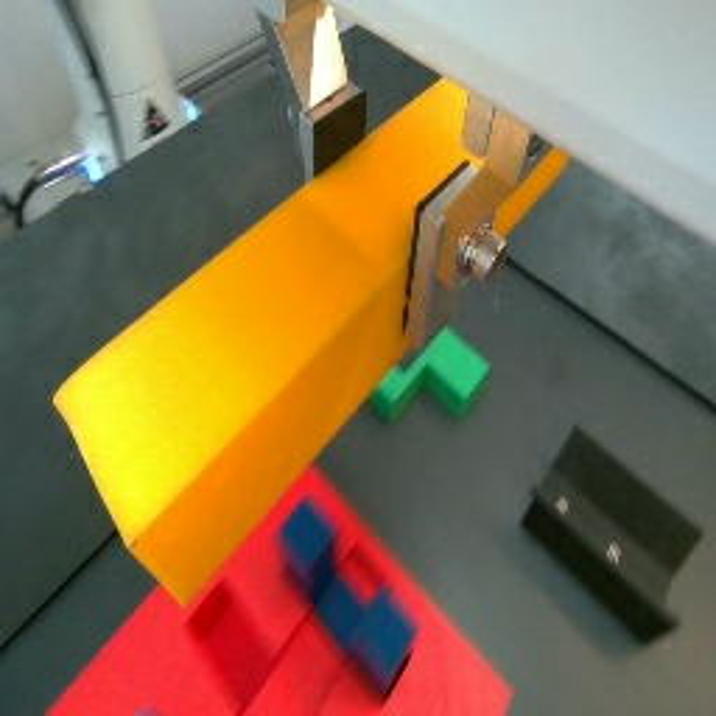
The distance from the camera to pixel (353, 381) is 14.2 centimetres.
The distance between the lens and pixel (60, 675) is 35.1 centimetres.
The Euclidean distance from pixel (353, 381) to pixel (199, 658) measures 25.1 centimetres.
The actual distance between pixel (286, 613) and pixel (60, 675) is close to 19.6 centimetres.
